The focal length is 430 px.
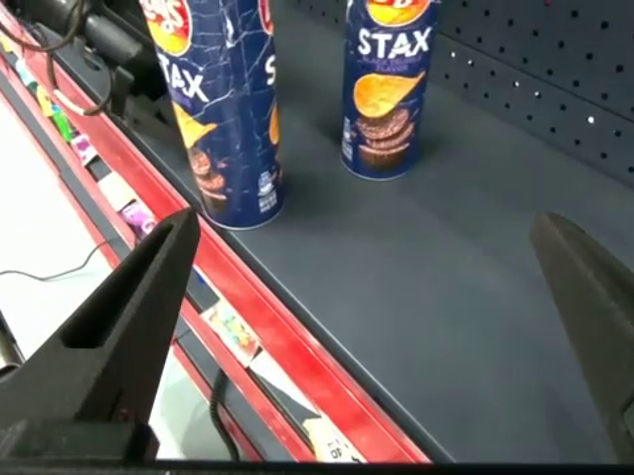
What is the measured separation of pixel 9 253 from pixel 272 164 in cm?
151.1

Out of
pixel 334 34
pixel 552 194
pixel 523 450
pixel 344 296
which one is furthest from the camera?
pixel 334 34

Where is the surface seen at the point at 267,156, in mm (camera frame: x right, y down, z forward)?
(-32, -53, 285)

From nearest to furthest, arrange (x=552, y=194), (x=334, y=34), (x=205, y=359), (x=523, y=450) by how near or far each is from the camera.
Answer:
(x=523, y=450) < (x=552, y=194) < (x=334, y=34) < (x=205, y=359)

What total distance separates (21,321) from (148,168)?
1222 mm

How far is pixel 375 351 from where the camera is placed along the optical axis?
0.26 metres

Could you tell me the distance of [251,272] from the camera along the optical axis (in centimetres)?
30.5

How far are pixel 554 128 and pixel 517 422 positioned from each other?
28.4cm

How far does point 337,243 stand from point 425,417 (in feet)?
0.43

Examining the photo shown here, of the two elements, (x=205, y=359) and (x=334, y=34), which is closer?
(x=334, y=34)

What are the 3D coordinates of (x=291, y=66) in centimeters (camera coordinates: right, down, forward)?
(-2.9, -19.1, 48.6)

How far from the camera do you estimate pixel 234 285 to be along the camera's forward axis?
12.57 inches

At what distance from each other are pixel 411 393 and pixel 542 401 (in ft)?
0.25

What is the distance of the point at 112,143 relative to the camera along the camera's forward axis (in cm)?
42.5

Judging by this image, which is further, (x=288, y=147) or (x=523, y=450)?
(x=288, y=147)

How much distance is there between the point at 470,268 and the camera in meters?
0.30

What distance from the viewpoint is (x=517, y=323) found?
27.7cm

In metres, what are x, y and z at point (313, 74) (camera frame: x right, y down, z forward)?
(-0.003, -0.177, 0.473)

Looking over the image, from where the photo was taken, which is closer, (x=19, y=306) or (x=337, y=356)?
(x=337, y=356)

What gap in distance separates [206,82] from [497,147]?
0.28 metres

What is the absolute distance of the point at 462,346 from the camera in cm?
26.6

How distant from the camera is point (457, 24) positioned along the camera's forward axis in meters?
0.42

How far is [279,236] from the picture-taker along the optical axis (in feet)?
1.05
